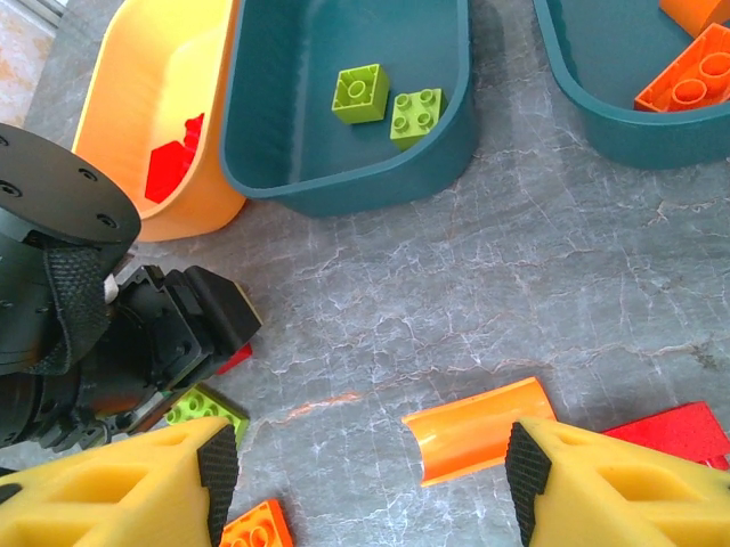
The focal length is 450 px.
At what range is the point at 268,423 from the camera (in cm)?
29.1

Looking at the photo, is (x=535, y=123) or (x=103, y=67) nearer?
(x=535, y=123)

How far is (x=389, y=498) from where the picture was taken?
0.793 ft

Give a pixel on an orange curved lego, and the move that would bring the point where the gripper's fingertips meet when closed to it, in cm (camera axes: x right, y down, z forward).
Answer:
(479, 427), offset (5.1, 3.9, 11.6)

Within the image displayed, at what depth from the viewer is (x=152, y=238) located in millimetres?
361

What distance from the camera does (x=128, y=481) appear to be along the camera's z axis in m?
0.069

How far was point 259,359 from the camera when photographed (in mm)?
308

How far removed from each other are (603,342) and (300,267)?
19.4 cm

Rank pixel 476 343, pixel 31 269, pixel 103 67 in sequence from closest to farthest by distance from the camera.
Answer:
pixel 31 269
pixel 476 343
pixel 103 67

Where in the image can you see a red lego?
(177, 171)

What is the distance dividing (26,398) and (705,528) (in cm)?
20.6

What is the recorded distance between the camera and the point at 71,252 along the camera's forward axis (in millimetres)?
127

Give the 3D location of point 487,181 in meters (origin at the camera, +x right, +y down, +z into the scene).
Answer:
(0.071, -0.053, 0.268)

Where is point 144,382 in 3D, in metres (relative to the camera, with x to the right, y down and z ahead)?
(-0.111, 0.056, 0.218)

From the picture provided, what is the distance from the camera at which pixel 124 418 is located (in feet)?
0.751

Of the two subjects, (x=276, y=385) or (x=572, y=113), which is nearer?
(x=572, y=113)

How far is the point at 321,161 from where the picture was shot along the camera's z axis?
329 mm

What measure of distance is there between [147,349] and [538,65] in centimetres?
27.6

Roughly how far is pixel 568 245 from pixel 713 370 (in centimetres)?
8.4
